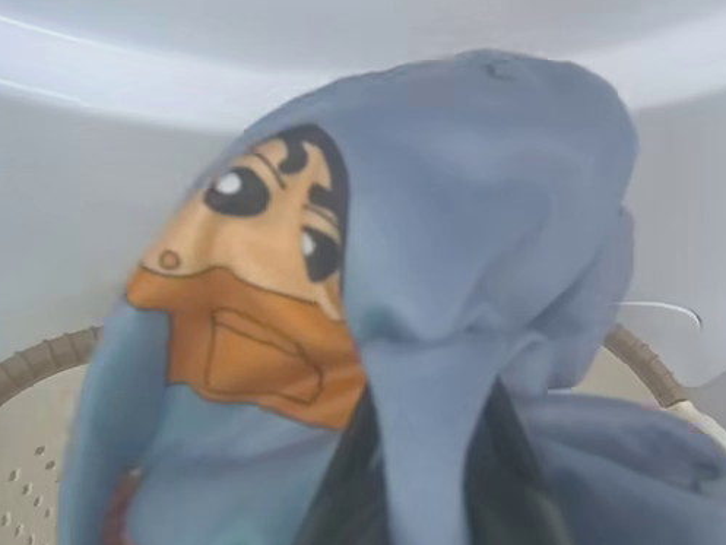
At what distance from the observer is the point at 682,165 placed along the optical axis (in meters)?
0.23

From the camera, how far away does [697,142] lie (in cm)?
21.5

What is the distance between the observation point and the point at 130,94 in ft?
0.68

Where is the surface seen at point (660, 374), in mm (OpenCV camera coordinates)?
(129, 45, 305)

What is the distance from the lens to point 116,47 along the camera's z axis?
19.4 centimetres

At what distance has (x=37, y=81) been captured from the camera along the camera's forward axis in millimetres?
202

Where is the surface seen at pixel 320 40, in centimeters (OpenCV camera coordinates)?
(-1.1, -6.3, 19.7)

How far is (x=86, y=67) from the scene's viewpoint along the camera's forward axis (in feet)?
0.65

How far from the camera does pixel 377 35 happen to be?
197 millimetres

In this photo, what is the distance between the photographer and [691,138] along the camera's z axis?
21.4 centimetres

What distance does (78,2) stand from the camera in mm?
182
